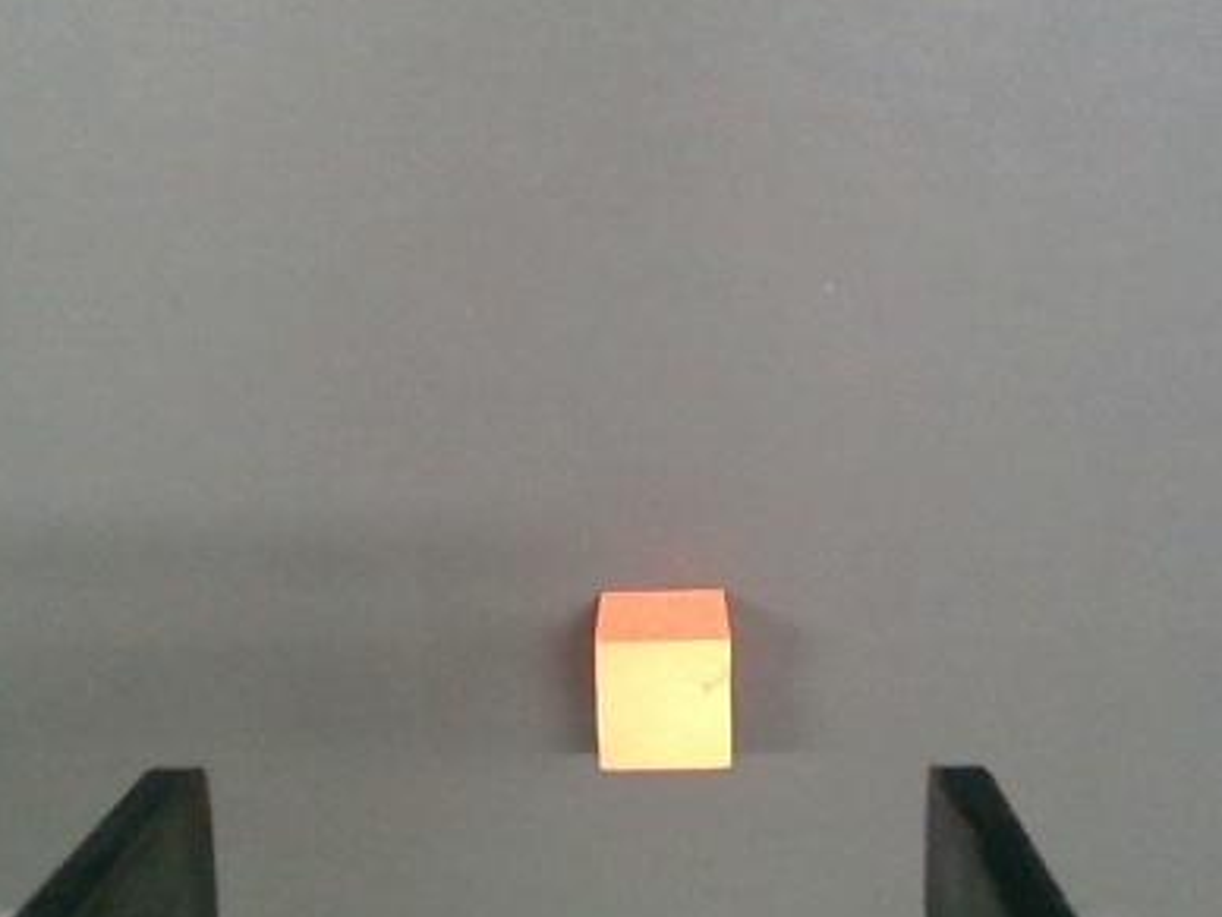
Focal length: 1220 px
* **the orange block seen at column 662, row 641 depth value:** 54.2 cm
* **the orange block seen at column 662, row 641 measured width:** 5.9 cm
